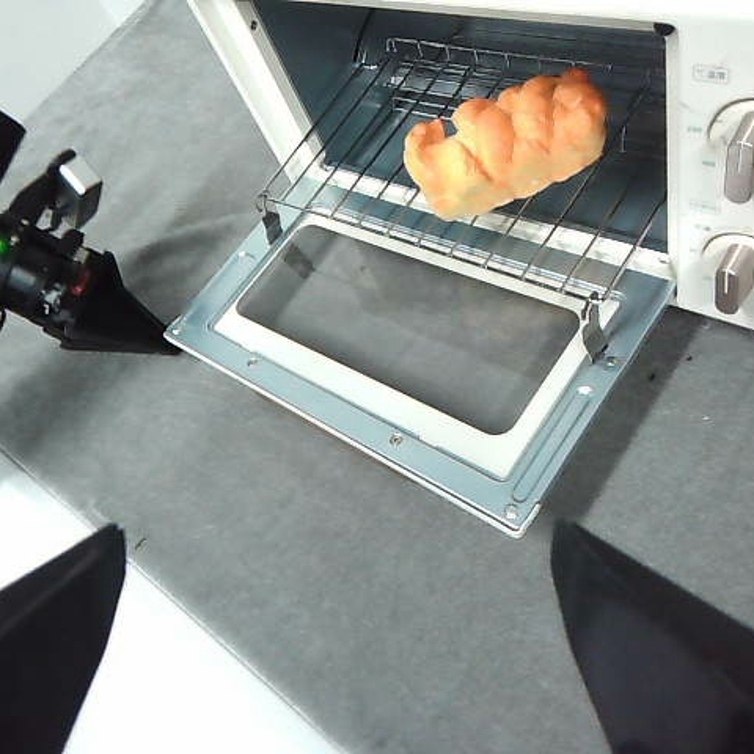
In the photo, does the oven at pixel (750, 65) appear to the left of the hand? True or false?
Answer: false
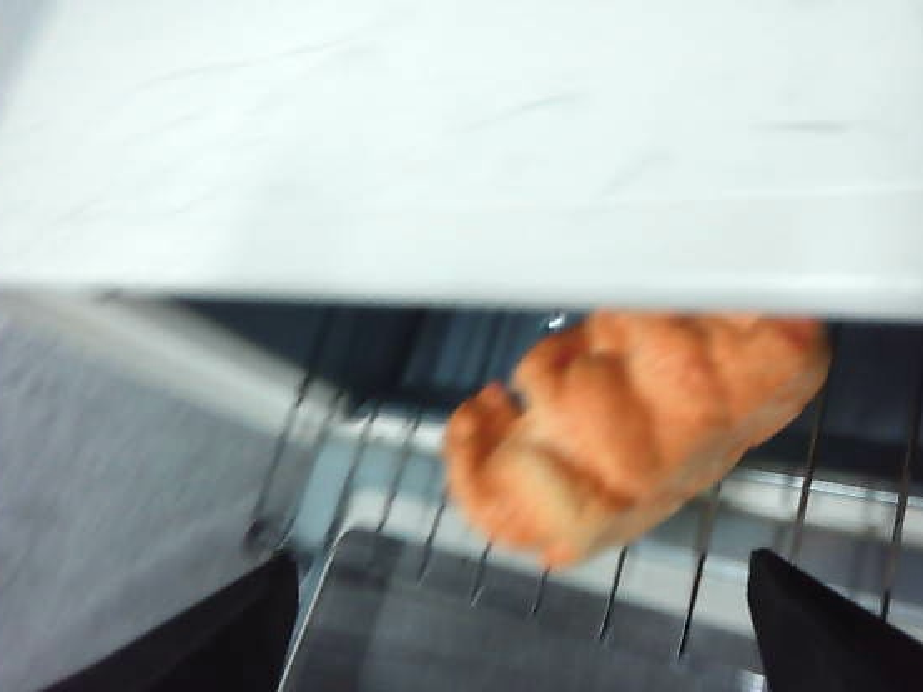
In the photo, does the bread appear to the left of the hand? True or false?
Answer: false
